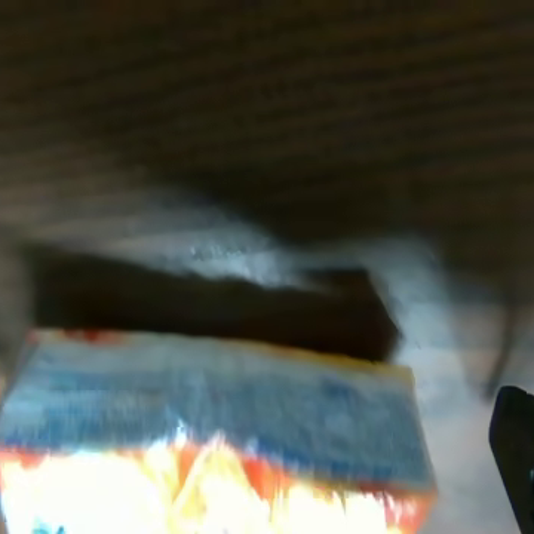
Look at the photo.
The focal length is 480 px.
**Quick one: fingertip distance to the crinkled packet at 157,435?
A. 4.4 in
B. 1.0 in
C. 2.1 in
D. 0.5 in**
B

